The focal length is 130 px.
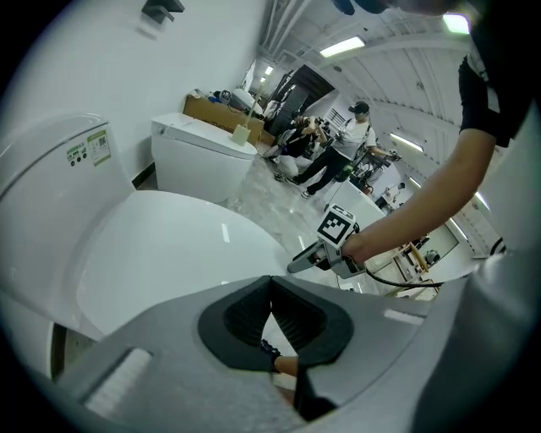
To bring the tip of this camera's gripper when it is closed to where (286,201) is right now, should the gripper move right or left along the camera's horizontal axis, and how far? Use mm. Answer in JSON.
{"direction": "right", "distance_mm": 189}

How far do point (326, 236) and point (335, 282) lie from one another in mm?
1063

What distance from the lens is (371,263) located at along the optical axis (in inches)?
63.70

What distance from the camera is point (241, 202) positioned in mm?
1157

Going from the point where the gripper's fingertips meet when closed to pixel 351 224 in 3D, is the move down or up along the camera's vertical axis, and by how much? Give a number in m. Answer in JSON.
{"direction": "up", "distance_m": 0.031}

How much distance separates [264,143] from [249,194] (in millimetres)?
2887

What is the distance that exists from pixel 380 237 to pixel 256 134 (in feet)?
4.619

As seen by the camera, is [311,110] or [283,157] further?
[311,110]

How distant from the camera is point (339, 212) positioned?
0.245 metres

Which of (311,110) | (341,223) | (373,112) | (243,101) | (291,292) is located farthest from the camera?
(311,110)

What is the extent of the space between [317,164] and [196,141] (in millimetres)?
1718

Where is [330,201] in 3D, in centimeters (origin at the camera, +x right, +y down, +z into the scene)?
(114.4, -22.3, 232.8)

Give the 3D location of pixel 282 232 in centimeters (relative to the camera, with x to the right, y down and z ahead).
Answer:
(10.3, 17.9, 114.5)

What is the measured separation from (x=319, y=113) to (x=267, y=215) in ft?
15.054

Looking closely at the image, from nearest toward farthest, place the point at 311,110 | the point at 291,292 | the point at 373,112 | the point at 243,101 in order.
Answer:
1. the point at 291,292
2. the point at 243,101
3. the point at 373,112
4. the point at 311,110

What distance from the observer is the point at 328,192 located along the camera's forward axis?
2.411 meters

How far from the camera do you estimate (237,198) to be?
117.7cm

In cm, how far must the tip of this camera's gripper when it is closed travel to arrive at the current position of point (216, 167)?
78.5

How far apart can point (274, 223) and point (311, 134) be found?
1571 millimetres

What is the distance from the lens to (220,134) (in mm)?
756

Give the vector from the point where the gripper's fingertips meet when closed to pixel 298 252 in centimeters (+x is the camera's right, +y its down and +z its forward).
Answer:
(22.9, 28.6, 95.6)

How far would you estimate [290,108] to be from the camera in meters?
3.230

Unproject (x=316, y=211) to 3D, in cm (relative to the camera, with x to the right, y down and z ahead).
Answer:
(68.3, -3.4, 187.6)

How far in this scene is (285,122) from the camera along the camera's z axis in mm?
3471

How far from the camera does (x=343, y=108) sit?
10.927ft

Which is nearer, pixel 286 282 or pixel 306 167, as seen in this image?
pixel 286 282

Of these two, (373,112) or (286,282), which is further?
(373,112)
